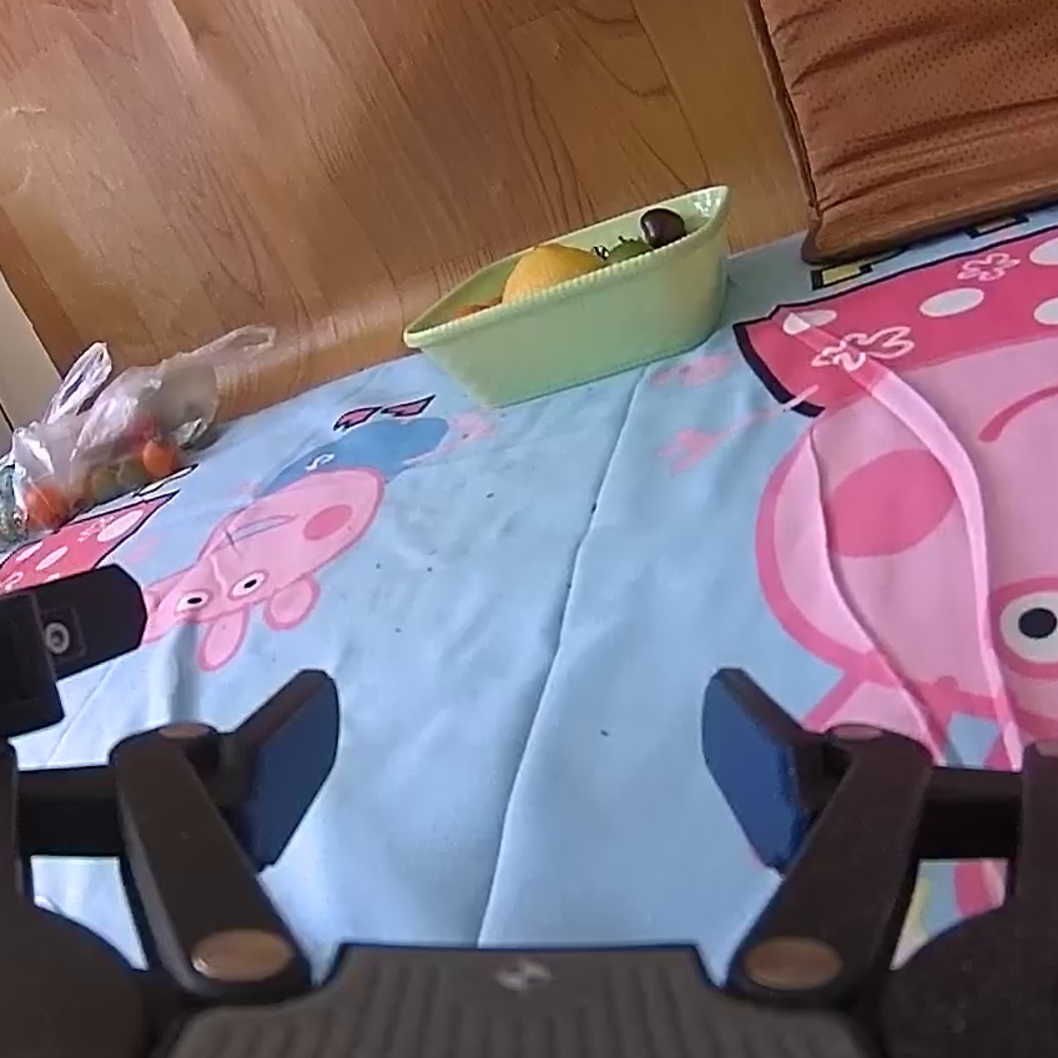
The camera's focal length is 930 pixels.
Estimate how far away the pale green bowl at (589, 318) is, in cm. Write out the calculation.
Physical size ≈ 15.1 cm
Edge pixels: (435, 361), (725, 258)
Apparent size = √((725 − 435)² + (361 − 258)²) = 308 px
Depth = focal length × physical size / apparent size = 930 × 15.1 / 308 = 45.6 cm
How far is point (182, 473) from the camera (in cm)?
66.3
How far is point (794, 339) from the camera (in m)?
0.389
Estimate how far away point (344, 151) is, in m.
0.669
